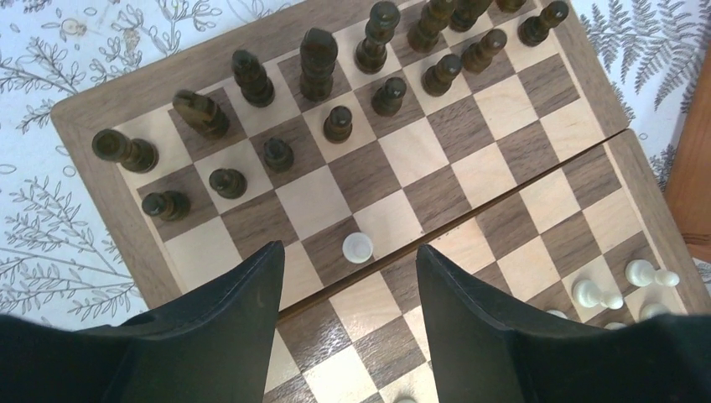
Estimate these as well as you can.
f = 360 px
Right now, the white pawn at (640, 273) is 17.8 cm from the gripper tips.
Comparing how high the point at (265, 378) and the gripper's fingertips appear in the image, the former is lower.
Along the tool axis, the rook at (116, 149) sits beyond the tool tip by 3.4 cm.
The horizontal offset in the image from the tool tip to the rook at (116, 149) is 10.0 cm to the left.
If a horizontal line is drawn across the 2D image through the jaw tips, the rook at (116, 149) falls above it.
